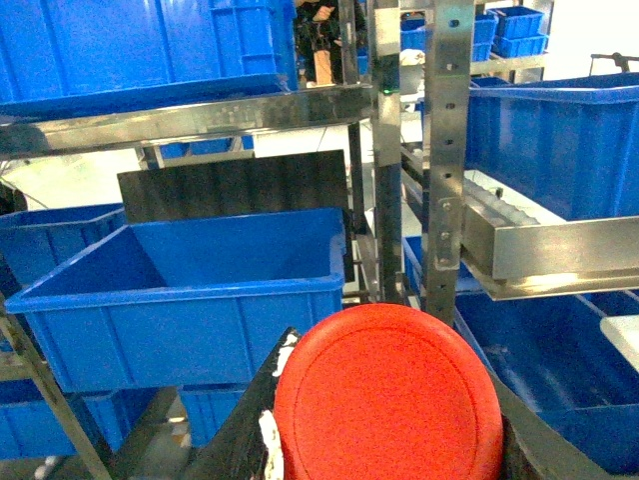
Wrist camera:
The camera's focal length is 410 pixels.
Please tell me the depth of the red button at x=386, y=400 as seen from the camera. [inches] Tell me briefly. It's 2.7in away.
From this vantage point, how far off is the surface at x=126, y=409? [inches] Tell me briefly. 39.9in, roughly.
what depth is the surface at x=95, y=128 at
[inches] Tell me briefly. Roughly 19.4in from the viewpoint.
I'd like the distance from the camera to the surface at x=372, y=31. [inches] Tell me briefly. Maybe 21.1in.
Distance of the surface at x=429, y=459 from the lens? [inches] Tell me briefly. Looks like 2.6in.
